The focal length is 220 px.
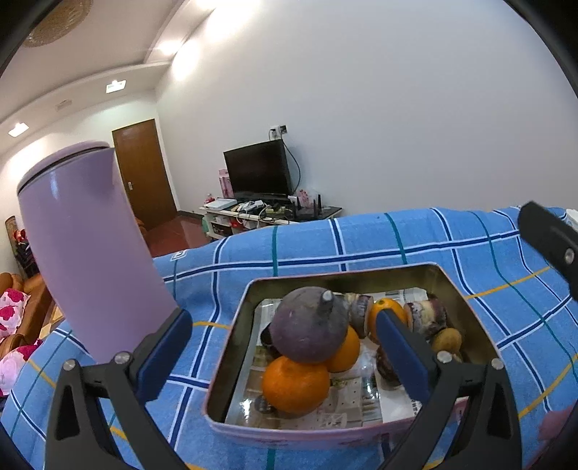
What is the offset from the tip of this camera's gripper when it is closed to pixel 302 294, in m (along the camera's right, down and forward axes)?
(0.012, -0.006, 0.003)

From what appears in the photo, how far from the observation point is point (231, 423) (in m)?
0.12

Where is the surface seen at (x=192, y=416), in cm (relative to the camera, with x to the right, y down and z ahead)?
(-7.4, 13.6, 12.9)

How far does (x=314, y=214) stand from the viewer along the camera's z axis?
4.558 feet

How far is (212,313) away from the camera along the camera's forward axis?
0.814ft

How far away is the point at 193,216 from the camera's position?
3612 mm

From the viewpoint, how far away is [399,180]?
115.6 cm

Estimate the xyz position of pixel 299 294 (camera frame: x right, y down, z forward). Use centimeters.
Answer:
(1.0, 2.9, 13.4)

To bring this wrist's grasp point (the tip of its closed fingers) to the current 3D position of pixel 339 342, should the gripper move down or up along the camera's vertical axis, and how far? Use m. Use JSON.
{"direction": "down", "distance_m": 0.023}

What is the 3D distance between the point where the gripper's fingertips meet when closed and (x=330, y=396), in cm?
8.8

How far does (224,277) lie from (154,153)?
14.051 ft

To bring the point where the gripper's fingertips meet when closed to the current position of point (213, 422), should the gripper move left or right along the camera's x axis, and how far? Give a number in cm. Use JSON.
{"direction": "left", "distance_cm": 4.0}

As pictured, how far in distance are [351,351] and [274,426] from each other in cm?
8.1

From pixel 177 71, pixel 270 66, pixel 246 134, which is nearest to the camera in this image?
pixel 270 66

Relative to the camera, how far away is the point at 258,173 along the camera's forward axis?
178.4cm

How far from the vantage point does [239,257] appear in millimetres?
274

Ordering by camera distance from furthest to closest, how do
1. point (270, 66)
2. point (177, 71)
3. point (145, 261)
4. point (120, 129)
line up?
point (120, 129) → point (177, 71) → point (270, 66) → point (145, 261)

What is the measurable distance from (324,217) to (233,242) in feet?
3.82

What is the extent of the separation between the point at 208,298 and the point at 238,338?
105mm

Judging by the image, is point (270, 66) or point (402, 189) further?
point (270, 66)

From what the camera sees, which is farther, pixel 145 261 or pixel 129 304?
pixel 145 261

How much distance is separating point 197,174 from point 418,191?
9.187 ft

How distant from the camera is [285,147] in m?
1.64

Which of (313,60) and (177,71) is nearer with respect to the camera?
(313,60)

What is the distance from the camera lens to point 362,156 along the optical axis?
125.5 cm

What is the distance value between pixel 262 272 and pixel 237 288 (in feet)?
0.12

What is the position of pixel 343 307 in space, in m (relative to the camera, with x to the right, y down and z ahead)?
(0.039, 0.038, 0.134)
